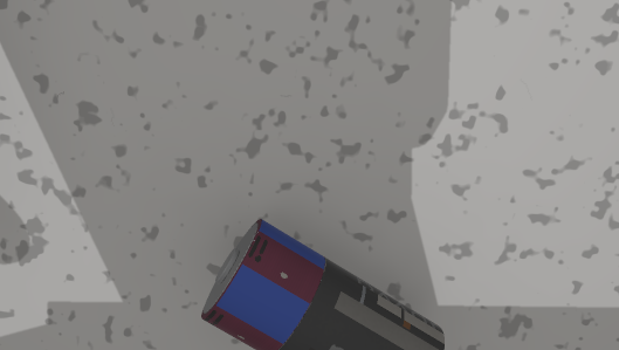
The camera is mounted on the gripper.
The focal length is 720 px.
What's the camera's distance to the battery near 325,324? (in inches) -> 6.0 inches.
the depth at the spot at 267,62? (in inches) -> 6.4 inches.
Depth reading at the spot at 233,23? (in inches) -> 6.3 inches.
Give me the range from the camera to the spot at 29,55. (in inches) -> 6.4 inches.
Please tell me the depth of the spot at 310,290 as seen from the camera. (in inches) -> 6.0 inches.
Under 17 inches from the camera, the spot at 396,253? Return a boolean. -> True
